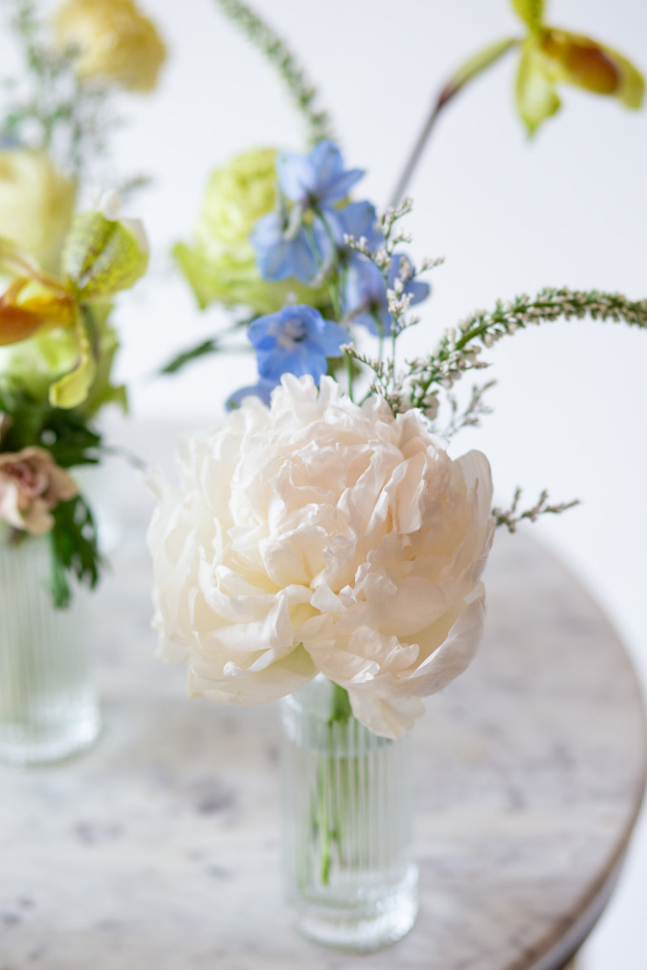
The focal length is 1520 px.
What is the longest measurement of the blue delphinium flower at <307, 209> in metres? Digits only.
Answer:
0.058
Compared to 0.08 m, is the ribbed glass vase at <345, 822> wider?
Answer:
no
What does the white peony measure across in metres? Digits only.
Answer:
0.112
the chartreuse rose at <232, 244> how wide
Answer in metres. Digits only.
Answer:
0.063
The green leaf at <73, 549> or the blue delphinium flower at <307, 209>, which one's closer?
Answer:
blue delphinium flower
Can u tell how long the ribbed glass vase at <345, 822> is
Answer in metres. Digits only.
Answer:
0.110
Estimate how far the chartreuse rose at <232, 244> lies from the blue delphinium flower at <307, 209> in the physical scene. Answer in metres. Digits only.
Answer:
0.074
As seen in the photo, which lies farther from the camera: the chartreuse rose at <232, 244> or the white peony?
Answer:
chartreuse rose
